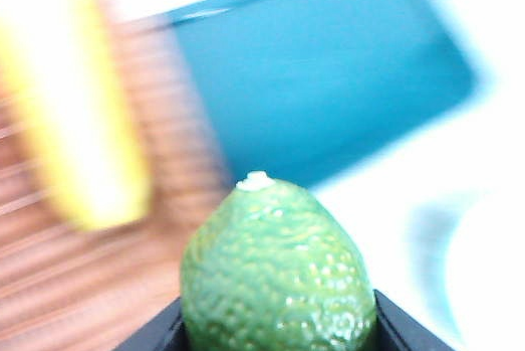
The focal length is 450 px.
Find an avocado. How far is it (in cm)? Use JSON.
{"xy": [278, 307], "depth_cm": 9.7}
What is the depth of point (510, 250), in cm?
34.3
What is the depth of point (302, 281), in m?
0.10
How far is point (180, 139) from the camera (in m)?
0.26
